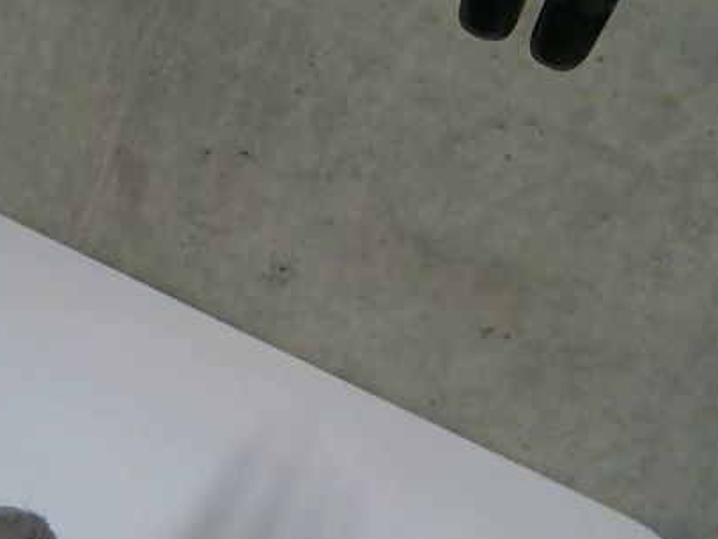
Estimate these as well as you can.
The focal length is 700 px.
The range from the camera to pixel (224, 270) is 69 centimetres.
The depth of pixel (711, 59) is 59 centimetres.
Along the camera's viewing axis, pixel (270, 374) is 65 centimetres out.
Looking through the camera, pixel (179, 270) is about 70 centimetres away.
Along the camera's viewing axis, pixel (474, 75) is 61 centimetres out.
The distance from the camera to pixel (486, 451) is 70 centimetres.
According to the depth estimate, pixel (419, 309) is 68 centimetres from the camera.
